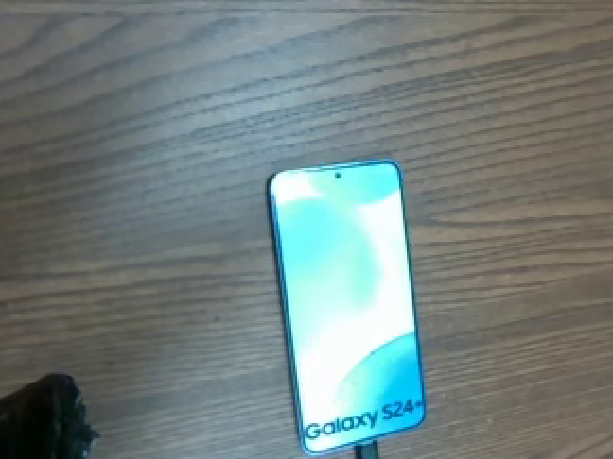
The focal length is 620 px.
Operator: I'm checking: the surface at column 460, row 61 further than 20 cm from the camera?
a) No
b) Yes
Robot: b
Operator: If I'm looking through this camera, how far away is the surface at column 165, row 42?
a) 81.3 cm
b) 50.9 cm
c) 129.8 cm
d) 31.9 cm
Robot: d
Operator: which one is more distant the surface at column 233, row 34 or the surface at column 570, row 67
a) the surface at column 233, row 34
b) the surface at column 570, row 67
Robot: b
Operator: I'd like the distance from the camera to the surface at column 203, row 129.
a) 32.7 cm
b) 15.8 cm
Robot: a
